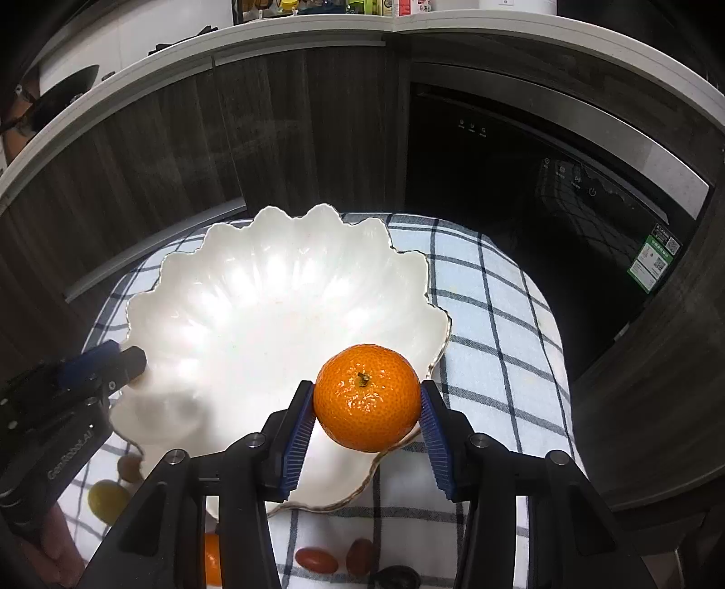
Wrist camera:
Operator: How far into the scene is the spot at pixel (231, 430), counting from the camera?
Robot: 19.3 cm
Operator: I'd like the distance from the camera to the spot at pixel (571, 315).
Robot: 36.7 cm
Operator: Depth to the spot at pixel (326, 431), please.
Robot: 10.5 cm
Operator: For this image, is the camera closer to the spot at pixel (340, 115) or not, when compared with the spot at pixel (258, 248)?
Robot: No
